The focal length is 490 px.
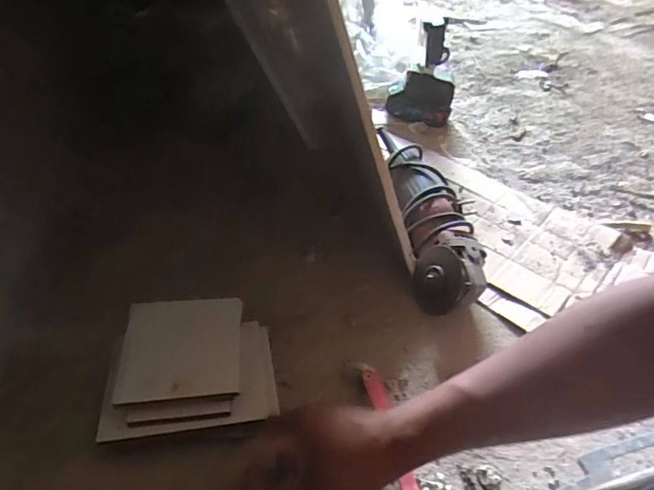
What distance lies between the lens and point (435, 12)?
1581 millimetres

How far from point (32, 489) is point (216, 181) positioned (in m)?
0.519

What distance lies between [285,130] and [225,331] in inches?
15.69

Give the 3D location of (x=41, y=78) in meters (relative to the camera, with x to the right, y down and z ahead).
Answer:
(-0.422, -0.247, 0.723)

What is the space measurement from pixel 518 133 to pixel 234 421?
2.469ft

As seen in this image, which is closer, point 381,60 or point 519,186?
point 519,186

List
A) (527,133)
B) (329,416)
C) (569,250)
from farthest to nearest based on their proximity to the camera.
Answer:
(527,133) → (569,250) → (329,416)

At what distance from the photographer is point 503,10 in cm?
153.5

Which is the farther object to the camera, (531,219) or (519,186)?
(519,186)

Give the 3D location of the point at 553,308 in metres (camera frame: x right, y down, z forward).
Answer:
(0.266, 0.074, 0.575)

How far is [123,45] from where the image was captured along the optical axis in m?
0.757

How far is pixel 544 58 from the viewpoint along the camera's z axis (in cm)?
122.3

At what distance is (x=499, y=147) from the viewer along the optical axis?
875 millimetres

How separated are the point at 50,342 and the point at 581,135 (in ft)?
2.975

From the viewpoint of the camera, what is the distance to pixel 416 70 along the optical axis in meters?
0.872

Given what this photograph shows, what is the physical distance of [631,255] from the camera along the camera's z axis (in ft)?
2.133

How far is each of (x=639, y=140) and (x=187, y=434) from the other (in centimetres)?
93.7

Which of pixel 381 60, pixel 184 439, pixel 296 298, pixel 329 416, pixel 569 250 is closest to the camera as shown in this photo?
pixel 329 416

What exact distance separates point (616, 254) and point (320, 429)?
50.7cm

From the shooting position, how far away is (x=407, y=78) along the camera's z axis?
34.66 inches

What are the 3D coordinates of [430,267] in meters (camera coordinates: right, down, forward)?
(0.113, 0.025, 0.535)

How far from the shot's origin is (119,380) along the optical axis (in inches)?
15.44
